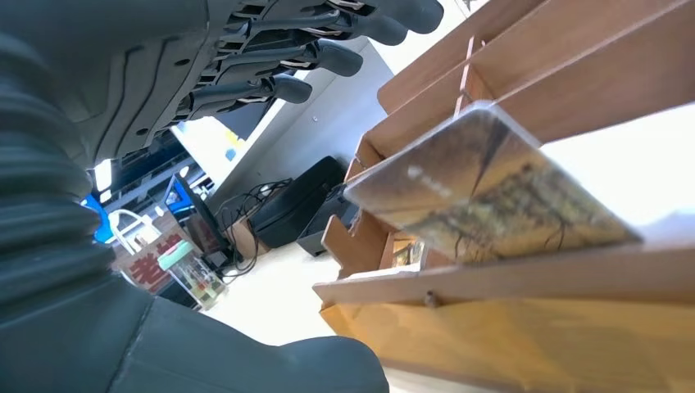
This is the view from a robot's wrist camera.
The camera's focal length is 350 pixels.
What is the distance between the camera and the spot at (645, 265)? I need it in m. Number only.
0.076
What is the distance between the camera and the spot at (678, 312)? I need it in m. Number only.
0.078
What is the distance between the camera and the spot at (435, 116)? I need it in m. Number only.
0.220
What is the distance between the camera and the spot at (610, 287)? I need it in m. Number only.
0.085
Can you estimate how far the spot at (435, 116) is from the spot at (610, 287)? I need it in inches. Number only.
6.1
